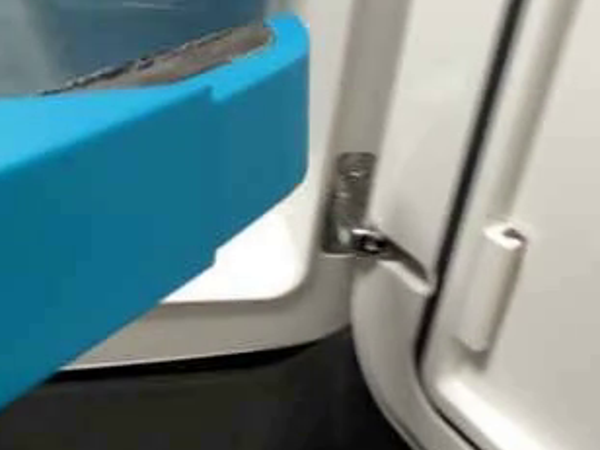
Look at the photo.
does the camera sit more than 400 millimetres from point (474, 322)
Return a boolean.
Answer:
False
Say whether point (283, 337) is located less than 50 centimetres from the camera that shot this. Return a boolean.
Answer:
True
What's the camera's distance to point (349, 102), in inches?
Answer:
Roughly 8.9 inches.
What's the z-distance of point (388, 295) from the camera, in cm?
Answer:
23.4 centimetres.
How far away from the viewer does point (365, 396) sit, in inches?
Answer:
That's 10.3 inches.
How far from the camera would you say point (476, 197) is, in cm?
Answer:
The depth is 19.8 centimetres.
